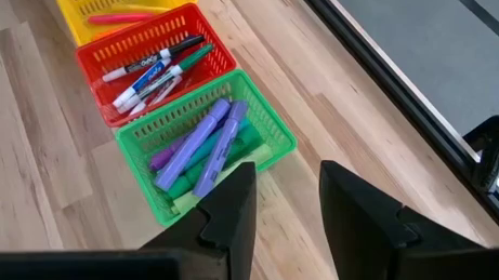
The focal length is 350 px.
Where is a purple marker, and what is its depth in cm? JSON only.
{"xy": [166, 178], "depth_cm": 35.1}
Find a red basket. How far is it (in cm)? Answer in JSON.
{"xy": [141, 39], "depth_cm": 42.6}
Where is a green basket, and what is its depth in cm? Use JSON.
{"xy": [154, 131], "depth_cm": 37.7}
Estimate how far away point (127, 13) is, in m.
0.49
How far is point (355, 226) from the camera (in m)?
0.07
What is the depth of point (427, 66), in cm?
154.6
